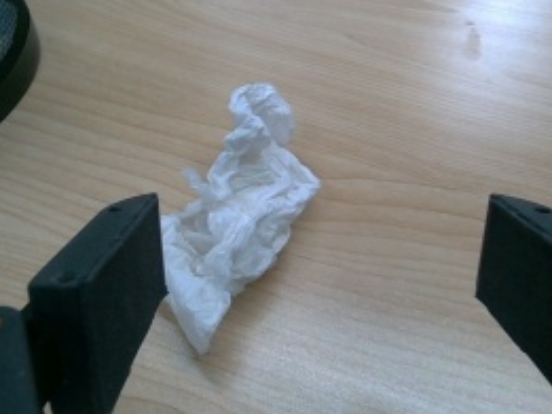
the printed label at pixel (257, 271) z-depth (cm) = No printed label in this image
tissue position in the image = (242, 201)
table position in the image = (487, 70)
